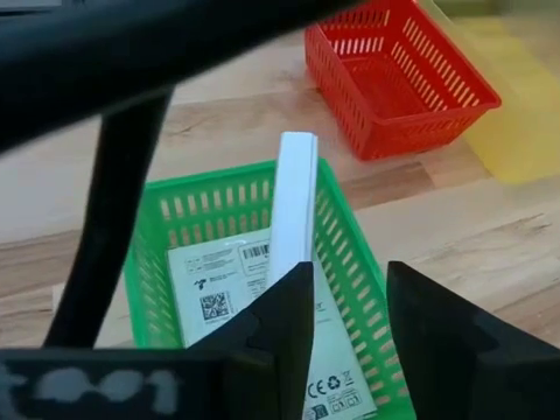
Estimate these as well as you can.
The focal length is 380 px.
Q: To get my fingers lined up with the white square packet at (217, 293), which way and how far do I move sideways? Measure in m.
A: 0.061 meters left
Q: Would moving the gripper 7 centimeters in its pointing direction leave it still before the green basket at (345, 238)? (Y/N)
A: Y
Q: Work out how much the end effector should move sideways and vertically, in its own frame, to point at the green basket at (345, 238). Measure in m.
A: 0.004 meters right, then 0.027 meters down
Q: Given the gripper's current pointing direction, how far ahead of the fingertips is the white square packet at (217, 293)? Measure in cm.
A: 6.9 centimeters
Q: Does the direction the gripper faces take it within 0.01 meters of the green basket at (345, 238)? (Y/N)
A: N
